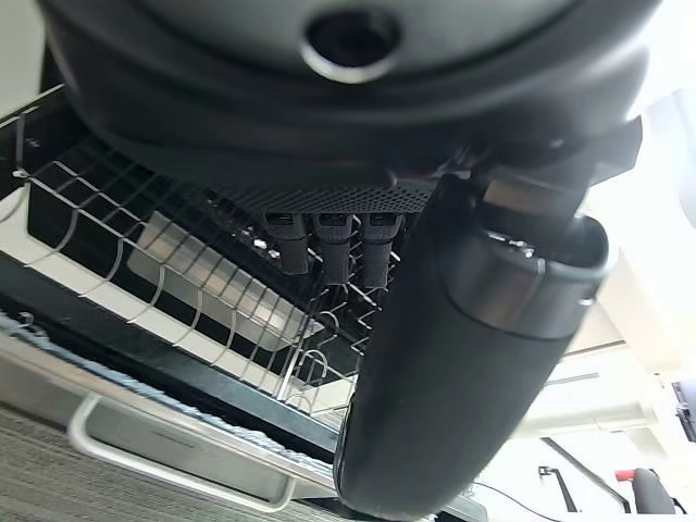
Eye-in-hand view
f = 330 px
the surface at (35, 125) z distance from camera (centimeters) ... 26.1
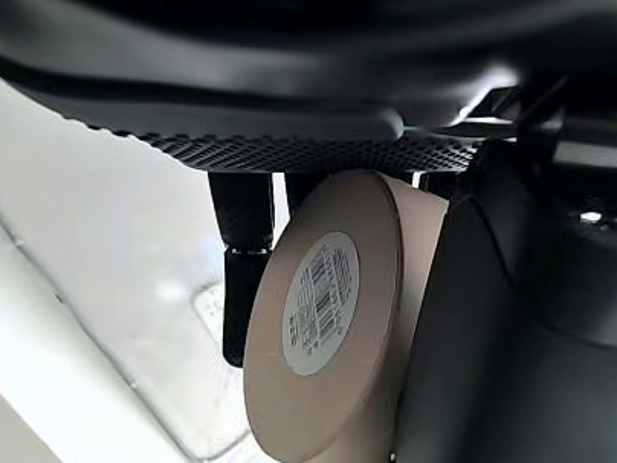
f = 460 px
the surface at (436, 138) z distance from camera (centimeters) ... 9.4
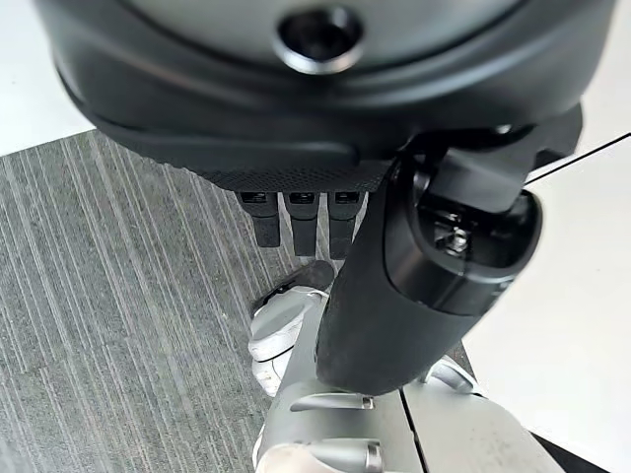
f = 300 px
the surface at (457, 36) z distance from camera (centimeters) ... 4.4
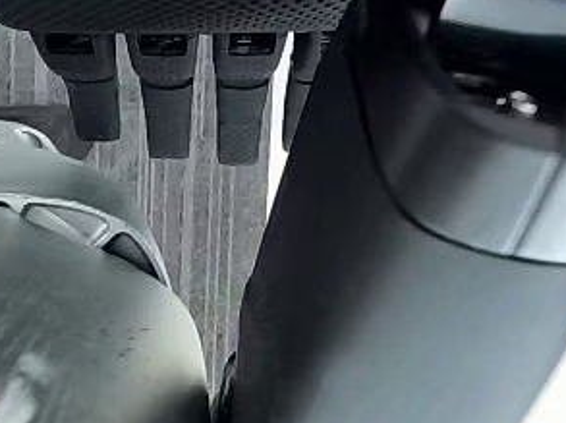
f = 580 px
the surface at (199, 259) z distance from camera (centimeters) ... 69.4
